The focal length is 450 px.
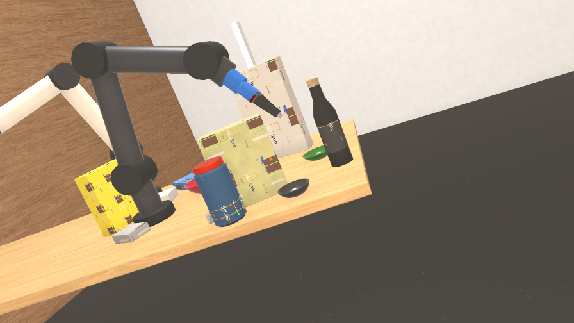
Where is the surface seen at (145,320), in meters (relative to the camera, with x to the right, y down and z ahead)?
(-0.849, 0.948, 2.699)

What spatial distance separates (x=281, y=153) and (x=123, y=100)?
1.730 ft

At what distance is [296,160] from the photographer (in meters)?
1.403

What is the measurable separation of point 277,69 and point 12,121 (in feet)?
2.795

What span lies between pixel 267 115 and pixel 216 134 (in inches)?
16.48

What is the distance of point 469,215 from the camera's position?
241.4cm

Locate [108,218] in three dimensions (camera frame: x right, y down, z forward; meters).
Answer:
(-0.540, 0.173, 1.365)

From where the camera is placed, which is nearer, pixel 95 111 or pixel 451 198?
pixel 95 111

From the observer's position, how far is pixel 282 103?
1454 millimetres

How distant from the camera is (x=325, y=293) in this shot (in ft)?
7.276

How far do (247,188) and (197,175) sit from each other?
14.7 cm

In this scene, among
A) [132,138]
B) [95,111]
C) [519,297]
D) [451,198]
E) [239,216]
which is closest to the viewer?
[239,216]

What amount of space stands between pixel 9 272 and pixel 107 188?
43.9 cm

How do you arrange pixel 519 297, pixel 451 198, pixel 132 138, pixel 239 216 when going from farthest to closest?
1. pixel 451 198
2. pixel 519 297
3. pixel 132 138
4. pixel 239 216

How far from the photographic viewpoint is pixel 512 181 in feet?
8.498

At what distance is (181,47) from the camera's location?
119.7 cm

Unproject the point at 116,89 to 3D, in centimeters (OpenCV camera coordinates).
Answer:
(-47.2, -20.0, 125.2)

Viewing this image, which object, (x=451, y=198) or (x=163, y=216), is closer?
(x=163, y=216)

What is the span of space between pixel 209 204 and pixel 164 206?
13.78 inches

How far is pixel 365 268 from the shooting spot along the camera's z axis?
7.533 ft

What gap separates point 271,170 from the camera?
3.688 ft

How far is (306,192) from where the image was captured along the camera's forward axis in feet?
3.487
